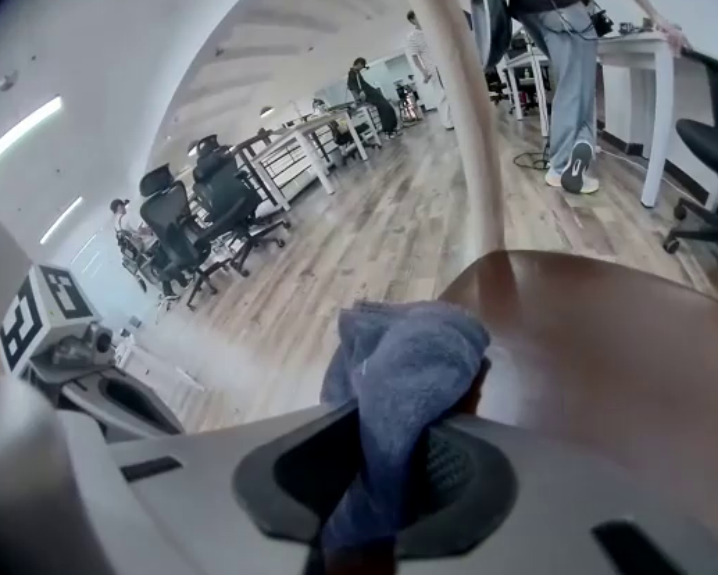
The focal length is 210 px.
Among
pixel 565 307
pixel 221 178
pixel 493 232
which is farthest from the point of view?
pixel 221 178

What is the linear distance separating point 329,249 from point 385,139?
3.29m

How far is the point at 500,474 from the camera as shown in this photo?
0.04 metres

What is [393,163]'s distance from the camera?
6.731ft

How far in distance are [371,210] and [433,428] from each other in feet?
4.76

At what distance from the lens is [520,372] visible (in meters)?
0.09

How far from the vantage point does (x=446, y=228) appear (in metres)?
0.91

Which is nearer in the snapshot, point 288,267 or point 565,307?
point 565,307

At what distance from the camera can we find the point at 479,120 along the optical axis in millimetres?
99

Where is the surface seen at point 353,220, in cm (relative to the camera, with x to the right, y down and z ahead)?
(-4.2, -45.9, 141.3)

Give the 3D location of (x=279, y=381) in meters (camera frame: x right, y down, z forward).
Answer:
(-0.309, 0.353, 0.745)

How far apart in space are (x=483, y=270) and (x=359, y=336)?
11.9 cm

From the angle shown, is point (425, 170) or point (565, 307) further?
point (425, 170)

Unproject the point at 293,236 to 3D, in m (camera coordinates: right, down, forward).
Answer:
(-0.548, -0.426, 1.736)

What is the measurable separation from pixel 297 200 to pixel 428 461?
3.02 m

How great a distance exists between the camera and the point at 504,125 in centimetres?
179.0

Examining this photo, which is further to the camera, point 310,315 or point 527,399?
point 310,315

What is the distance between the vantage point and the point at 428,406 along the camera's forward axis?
73mm

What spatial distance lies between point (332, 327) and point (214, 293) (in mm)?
1611

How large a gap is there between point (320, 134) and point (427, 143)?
208.3 cm

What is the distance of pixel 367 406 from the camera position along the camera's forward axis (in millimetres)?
82

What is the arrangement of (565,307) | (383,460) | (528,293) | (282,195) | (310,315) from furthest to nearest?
(282,195) > (310,315) > (528,293) > (565,307) > (383,460)

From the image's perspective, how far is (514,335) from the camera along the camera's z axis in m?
0.11
